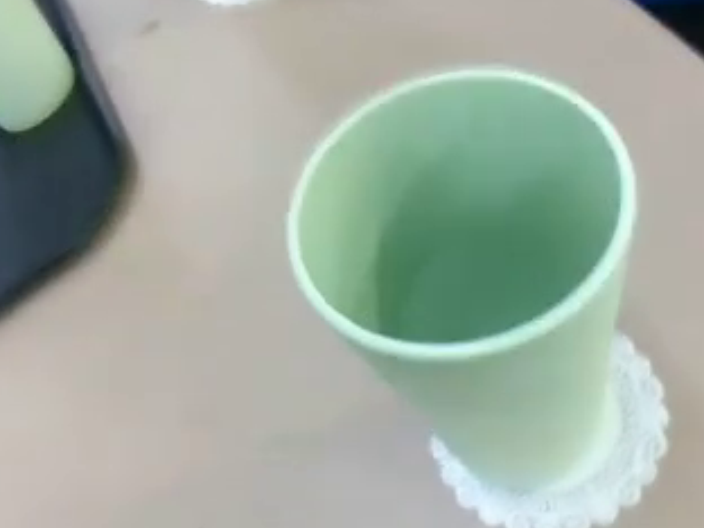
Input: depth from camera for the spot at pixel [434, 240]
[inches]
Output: 10.7 inches
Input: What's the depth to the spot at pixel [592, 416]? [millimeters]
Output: 263 millimeters
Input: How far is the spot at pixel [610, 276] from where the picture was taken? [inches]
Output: 6.9 inches
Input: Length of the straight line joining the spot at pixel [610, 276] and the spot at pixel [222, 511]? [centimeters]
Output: 23.3 centimeters
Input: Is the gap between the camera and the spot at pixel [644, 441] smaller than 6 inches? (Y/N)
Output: N
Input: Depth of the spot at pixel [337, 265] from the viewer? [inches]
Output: 9.2 inches
